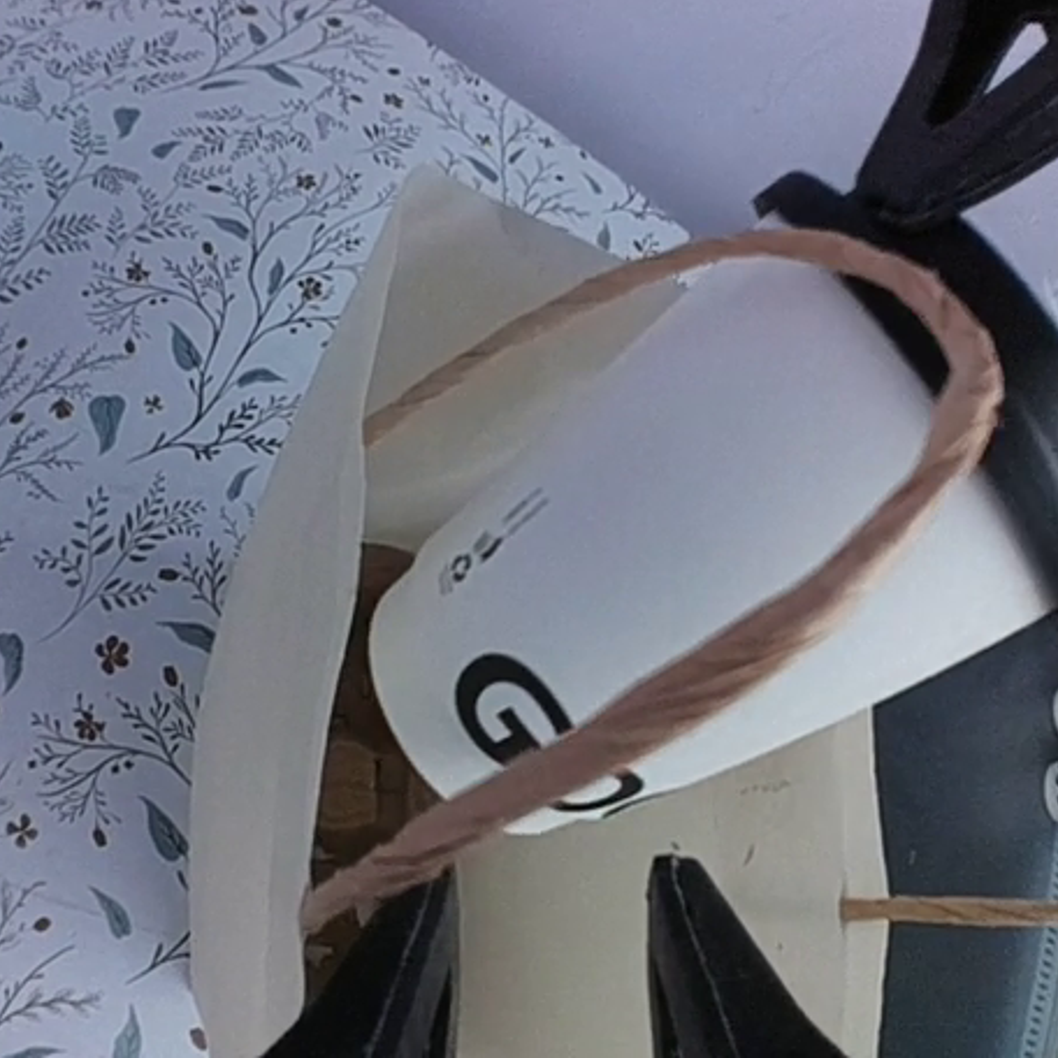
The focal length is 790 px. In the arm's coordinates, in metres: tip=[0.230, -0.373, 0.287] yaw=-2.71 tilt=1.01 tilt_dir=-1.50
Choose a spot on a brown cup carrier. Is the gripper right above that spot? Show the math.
Brown cup carrier: pixel (370, 785)
Where the gripper would land: (249, 855)
Error right in the image ≈ 0.043 m
Error up in the image ≈ 0.035 m
Image right, in the arm's axes = (cos(yaw), sin(yaw)) = (cos(-2.71), sin(-2.71)) = (-0.908, -0.418)
Image up, in the arm's axes = (-sin(yaw), cos(yaw)) = (0.418, -0.908)
Move = error right × image right + error up × image up = 0.043 × (-0.908, -0.418) + 0.035 × (0.418, -0.908) = (-0.024, -0.050) m
Target = tip + move = (0.230, -0.373) + (-0.024, -0.050) = (0.206, -0.423) m
Length of the move = √((-0.024)² + (-0.050)²) = 0.055 m
Lined up (within 0.02 m)? 0.055 ≥ 0.02, so no
